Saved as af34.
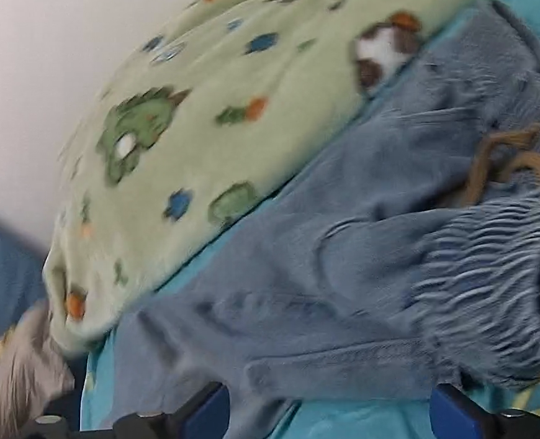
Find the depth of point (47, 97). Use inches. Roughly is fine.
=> 43 in
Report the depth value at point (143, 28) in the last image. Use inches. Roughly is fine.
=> 43 in
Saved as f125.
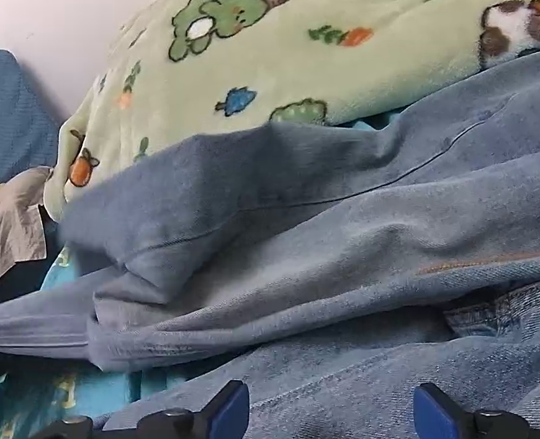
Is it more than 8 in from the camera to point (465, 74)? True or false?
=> true
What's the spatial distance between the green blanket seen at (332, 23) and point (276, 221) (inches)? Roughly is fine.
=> 14 in
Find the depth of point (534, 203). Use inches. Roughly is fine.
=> 8 in
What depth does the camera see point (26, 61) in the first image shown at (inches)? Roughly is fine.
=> 41 in
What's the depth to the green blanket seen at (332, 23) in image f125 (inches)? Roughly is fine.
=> 22 in
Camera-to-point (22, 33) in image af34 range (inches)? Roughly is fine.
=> 40 in
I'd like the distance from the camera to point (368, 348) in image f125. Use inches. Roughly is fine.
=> 8 in
